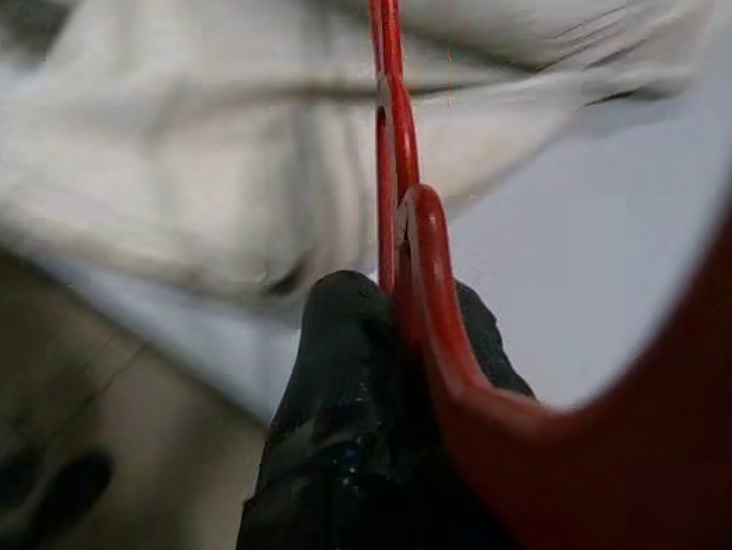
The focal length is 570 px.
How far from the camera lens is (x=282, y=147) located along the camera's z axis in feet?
0.726

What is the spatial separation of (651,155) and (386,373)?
270 mm

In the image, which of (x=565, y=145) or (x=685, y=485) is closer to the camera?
(x=685, y=485)

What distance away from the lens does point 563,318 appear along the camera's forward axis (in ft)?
0.727

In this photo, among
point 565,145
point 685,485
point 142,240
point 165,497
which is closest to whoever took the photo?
point 685,485

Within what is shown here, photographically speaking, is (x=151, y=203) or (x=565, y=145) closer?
(x=151, y=203)

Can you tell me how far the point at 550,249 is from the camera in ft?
0.784

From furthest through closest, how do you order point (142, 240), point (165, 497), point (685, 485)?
point (165, 497), point (142, 240), point (685, 485)

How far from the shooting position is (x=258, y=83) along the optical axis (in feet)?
0.743

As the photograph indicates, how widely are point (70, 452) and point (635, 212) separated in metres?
0.912

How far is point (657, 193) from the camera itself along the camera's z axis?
0.272 m

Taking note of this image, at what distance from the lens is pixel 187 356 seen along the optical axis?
0.605 ft

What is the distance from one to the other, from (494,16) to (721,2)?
0.477 ft

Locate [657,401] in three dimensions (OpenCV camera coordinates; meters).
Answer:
(0.029, 0.012, 0.057)

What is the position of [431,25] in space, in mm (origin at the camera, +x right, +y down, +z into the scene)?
(30, -114, 257)

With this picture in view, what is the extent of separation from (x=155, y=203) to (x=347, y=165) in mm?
72

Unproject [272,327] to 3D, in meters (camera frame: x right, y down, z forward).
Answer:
(-0.032, 0.018, 0.193)

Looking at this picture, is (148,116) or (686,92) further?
(686,92)

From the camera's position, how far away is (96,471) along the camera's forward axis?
34.81 inches

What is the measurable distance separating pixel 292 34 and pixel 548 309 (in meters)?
0.162

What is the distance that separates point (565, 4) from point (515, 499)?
10.24 inches

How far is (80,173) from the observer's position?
0.637 feet

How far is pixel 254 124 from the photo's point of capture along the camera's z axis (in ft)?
0.737
